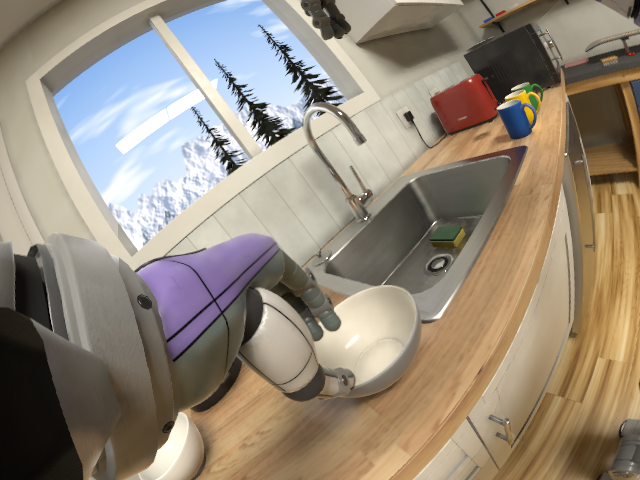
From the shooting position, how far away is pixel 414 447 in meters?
0.170

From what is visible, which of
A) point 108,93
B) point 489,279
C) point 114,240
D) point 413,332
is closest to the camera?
point 413,332

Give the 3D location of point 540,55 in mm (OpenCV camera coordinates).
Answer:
(889, -744, 562)

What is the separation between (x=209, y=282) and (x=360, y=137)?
1.798 feet

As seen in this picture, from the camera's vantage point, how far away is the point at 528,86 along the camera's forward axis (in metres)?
0.540

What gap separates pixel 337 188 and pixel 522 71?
98.3cm

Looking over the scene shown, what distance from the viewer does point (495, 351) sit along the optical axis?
204mm

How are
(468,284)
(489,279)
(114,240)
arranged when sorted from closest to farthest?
1. (489,279)
2. (468,284)
3. (114,240)

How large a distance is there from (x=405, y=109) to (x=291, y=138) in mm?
556

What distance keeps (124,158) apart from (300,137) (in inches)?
81.26

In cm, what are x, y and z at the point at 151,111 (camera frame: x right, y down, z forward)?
(-162.2, -123.7, 188.4)

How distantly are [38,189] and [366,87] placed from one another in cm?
122.2

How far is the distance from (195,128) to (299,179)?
6.329 feet

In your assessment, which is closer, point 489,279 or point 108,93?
point 489,279

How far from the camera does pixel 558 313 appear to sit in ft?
1.595

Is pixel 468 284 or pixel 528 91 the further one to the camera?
pixel 528 91

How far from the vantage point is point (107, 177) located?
1.738m

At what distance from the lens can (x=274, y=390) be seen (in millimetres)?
362

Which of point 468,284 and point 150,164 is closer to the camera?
point 468,284

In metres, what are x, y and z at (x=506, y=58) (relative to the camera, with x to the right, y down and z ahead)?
(0.798, -0.777, 0.695)

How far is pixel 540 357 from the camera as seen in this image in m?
0.430

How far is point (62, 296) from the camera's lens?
28mm

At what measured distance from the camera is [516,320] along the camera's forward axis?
0.224 metres
